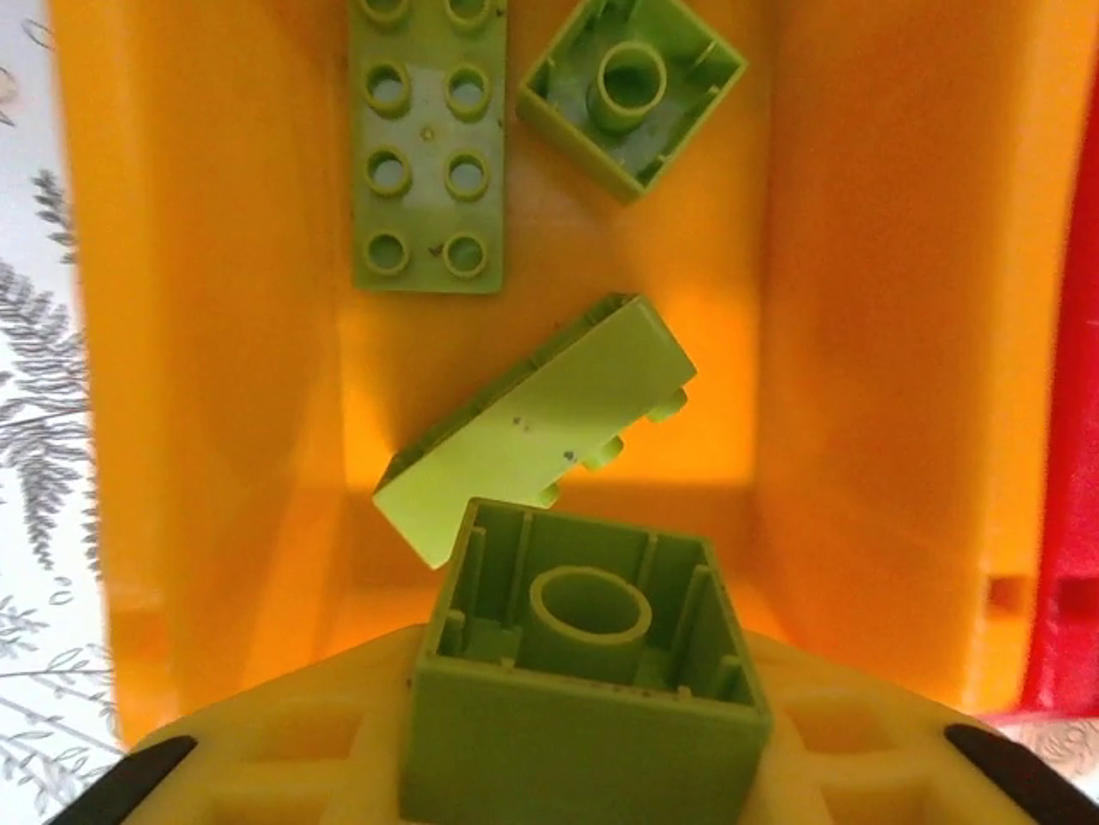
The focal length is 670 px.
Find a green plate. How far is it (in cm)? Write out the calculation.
Position in the image: (426, 146)
Edges: (352, 147), (503, 147)
Size in pixels = 503 - 352 = 151 px
Actual size ≈ 3.1 cm
Depth = focal length × actual size / size in pixels = 670 × 3.1 / 151 = 13.8 cm
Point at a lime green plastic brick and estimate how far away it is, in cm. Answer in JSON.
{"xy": [584, 688], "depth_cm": 6.0}
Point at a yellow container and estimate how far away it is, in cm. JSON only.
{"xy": [859, 344], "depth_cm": 11.4}
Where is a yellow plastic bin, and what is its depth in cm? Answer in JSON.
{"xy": [224, 344], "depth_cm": 9.3}
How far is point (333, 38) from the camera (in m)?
0.135
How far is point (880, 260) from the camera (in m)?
0.107
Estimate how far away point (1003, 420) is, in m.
0.087
